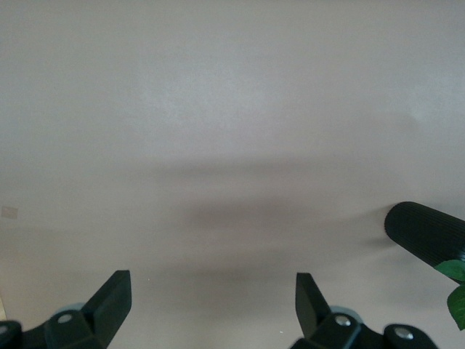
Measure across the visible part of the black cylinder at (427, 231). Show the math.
Real size ~ 9.4 cm
Edge pixels: (418, 257), (436, 210)
Size in pixels = sqrt((436 - 418)**2 + (257 - 210)**2) = 50 px
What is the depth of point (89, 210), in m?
0.558
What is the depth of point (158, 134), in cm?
54.2
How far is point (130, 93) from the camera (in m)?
0.526
